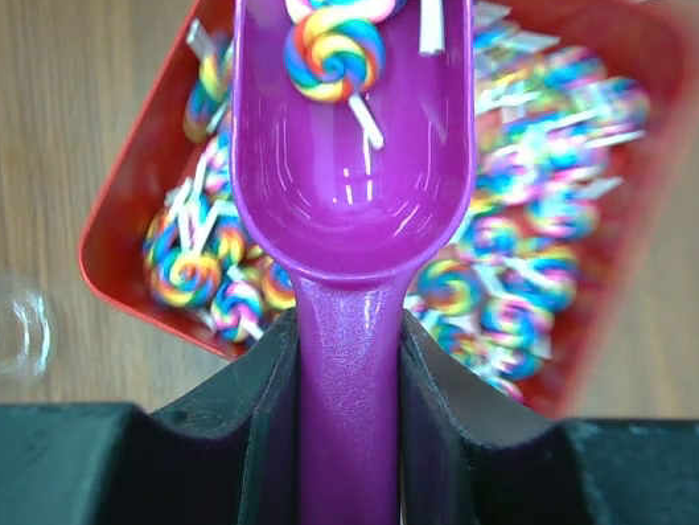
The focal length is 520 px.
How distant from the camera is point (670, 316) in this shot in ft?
0.762

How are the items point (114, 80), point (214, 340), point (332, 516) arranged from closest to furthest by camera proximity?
point (332, 516) → point (214, 340) → point (114, 80)

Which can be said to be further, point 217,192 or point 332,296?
point 217,192

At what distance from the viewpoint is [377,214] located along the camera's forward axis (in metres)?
0.132

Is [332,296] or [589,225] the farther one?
[589,225]

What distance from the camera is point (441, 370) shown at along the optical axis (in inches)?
3.82

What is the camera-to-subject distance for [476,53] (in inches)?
9.27

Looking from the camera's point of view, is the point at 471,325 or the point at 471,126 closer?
the point at 471,126

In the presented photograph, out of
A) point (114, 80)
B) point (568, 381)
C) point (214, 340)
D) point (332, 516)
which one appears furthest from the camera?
point (114, 80)

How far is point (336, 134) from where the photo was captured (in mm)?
137

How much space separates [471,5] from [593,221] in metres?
0.137

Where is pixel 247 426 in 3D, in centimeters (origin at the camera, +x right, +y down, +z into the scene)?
(-1.3, 2.2, 6.9)

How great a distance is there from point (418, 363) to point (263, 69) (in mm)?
83

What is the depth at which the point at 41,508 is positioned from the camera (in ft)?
0.101

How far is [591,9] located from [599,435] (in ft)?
0.713

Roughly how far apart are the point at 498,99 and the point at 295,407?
18.4cm

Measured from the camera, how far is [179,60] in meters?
0.199

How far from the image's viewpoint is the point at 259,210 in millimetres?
122

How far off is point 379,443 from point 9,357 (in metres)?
0.215

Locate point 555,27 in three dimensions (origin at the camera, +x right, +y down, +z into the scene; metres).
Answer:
(0.089, -0.102, 0.222)

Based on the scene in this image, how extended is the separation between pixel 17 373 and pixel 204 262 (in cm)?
11.2

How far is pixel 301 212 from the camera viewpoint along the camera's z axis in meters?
0.132

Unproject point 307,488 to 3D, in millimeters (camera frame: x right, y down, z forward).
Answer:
(-9, 49, 112)
